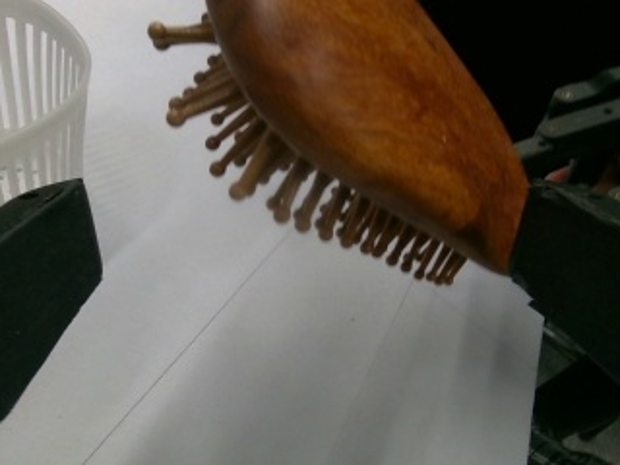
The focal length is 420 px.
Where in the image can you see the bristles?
(301,194)

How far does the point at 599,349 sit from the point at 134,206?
0.25 meters

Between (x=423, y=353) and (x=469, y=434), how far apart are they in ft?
0.17

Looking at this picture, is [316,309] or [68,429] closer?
[68,429]

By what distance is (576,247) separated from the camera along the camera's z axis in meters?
0.08

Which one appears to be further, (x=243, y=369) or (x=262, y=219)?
(x=262, y=219)

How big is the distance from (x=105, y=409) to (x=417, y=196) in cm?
17.6

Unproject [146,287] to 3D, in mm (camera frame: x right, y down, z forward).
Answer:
(-93, 31, 230)

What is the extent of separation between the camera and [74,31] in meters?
0.19

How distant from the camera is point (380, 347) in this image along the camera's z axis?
0.890 feet

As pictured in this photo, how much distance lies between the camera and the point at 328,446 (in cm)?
22.1

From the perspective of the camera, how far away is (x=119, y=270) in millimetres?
230

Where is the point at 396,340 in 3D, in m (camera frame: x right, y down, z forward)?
(0.056, 0.070, 0.281)

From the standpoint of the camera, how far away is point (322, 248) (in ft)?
0.99

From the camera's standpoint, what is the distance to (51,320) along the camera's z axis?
0.07 m

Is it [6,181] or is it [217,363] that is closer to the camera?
[6,181]

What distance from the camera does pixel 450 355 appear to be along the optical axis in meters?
0.29

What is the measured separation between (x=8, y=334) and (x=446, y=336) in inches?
11.16
